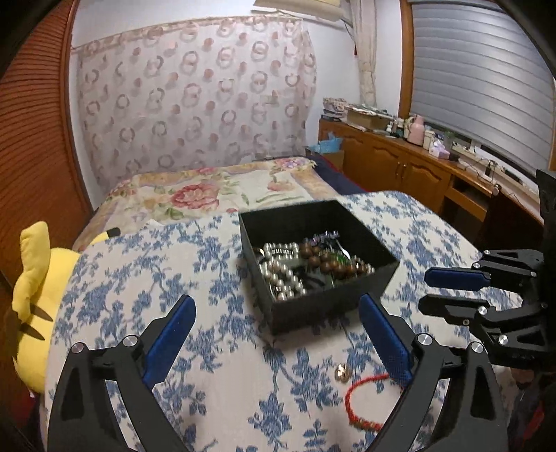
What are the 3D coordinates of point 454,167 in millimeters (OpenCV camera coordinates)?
(1092, -428, 936)

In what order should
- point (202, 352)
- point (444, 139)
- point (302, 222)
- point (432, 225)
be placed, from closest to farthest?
point (202, 352) < point (302, 222) < point (432, 225) < point (444, 139)

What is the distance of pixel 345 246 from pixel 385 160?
4.852ft

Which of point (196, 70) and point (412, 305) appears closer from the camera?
point (412, 305)

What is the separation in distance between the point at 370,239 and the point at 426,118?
1.911 metres

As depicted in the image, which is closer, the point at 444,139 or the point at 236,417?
the point at 236,417

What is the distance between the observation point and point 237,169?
1.261 meters

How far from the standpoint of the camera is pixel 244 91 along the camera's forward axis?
1.618 m

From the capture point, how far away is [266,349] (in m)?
0.169

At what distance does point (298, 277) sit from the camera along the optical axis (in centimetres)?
21.7

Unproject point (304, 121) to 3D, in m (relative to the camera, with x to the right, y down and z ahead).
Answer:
(0.270, -1.174, 1.949)

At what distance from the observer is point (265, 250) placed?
0.810 feet

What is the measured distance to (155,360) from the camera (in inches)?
2.43

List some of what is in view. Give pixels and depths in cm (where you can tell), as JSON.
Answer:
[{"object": "black open box", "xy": [348, 299], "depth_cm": 18.0}, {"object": "floral bed", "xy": [222, 191], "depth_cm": 104.6}, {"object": "red cord bracelet", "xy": [361, 400]}, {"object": "small gold ring", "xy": [342, 372]}, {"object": "yellow plush toy", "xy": [35, 296]}]

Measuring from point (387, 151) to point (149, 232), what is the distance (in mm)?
1607

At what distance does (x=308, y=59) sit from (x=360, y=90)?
0.620 m

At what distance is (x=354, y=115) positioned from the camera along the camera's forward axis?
1564 mm

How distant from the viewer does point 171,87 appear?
1.346m
